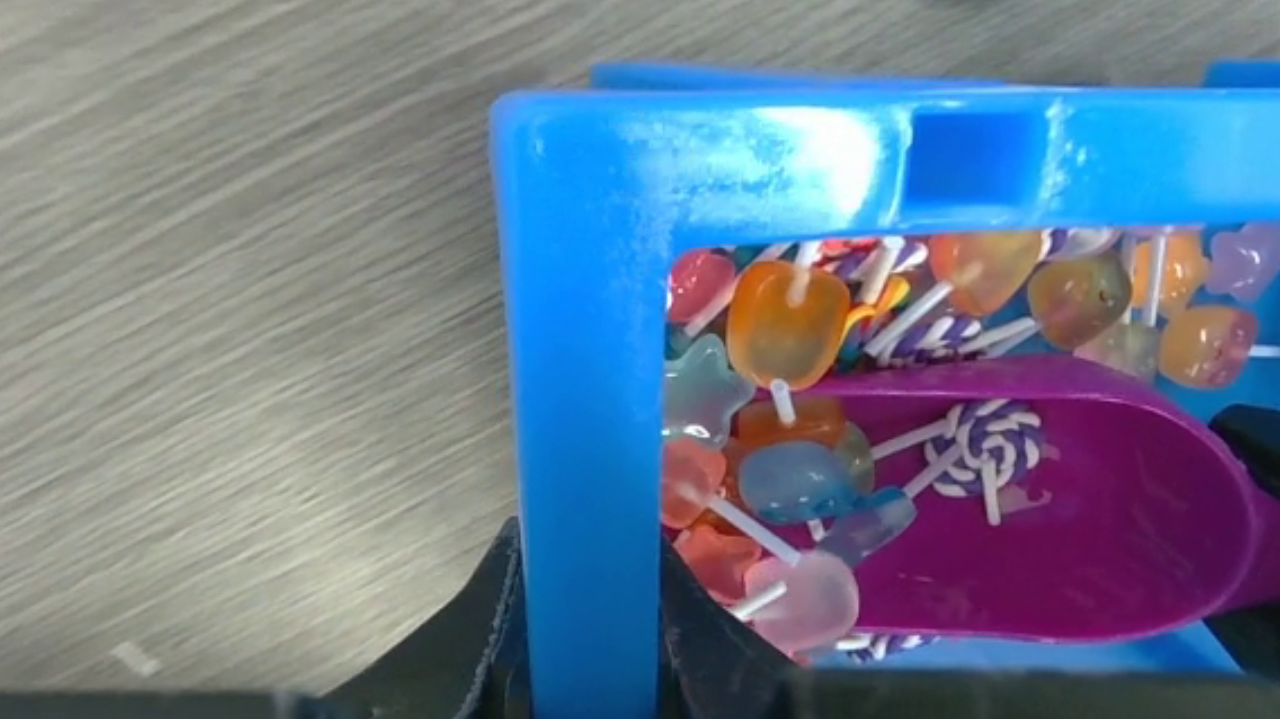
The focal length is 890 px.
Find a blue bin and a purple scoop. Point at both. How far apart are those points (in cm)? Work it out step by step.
Blue bin: at (650, 167), depth ≈ 7.2 cm
Purple scoop: at (1136, 530), depth ≈ 17.5 cm
Offset in the image plane ≈ 11.0 cm
Depth offset = 17.5 - 7.2 = 10.3 cm
Total distance = √(offset in the image plane² + depth offset²) = √(11.0² + 10.3²) = 15.1 cm
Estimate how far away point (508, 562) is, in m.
0.120
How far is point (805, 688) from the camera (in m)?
0.036
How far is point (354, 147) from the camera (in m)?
0.194
